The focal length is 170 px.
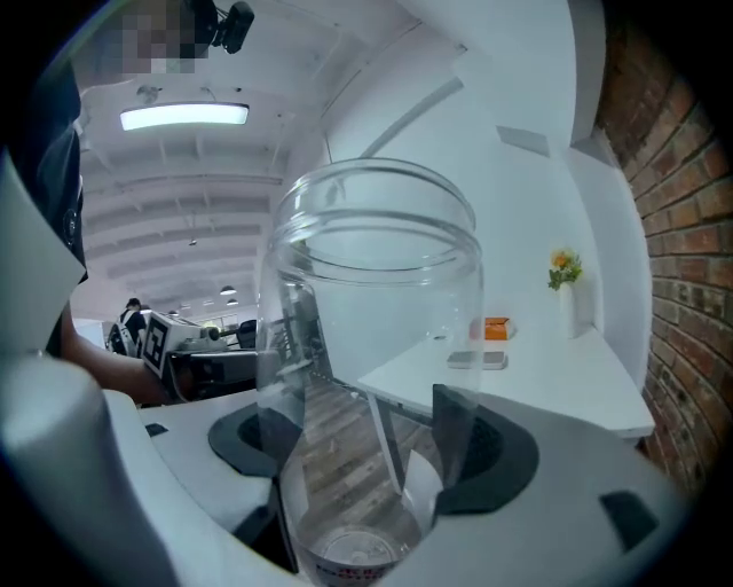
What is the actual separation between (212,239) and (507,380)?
554.0 cm

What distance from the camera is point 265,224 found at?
155.41 inches

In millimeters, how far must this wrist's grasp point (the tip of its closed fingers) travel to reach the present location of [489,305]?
873

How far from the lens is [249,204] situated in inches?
120.21

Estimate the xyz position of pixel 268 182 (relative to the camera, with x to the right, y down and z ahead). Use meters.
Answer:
(-1.720, -1.990, 2.480)

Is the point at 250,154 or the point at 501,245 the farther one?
the point at 250,154

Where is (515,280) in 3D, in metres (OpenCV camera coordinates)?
(0.664, -0.071, 0.627)

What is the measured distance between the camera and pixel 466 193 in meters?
0.724

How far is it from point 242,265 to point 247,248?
638 mm

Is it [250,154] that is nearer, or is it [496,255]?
[496,255]

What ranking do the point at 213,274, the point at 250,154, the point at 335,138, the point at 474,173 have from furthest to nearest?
the point at 213,274 > the point at 250,154 > the point at 335,138 > the point at 474,173

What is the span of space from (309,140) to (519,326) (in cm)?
272.8

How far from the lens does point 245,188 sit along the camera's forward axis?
2578 mm

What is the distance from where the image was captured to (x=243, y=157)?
1.847m

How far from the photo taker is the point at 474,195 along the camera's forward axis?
2.291ft

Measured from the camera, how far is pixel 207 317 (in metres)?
4.461

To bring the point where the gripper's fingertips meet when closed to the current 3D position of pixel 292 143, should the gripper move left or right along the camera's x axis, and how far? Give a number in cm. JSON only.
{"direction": "left", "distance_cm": 110.9}

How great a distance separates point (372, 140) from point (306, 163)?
124.3cm

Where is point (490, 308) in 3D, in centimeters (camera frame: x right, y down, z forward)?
(60.3, 6.2, 73.5)

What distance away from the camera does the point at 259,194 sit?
115.14 inches

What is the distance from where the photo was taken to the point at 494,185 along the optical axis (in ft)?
2.022

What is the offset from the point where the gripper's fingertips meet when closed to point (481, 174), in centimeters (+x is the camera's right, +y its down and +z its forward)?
(56.5, -64.2, 53.9)

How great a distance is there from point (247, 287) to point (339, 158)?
5.445 m

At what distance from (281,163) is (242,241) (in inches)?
112.77

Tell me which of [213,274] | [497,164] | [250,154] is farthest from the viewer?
[213,274]
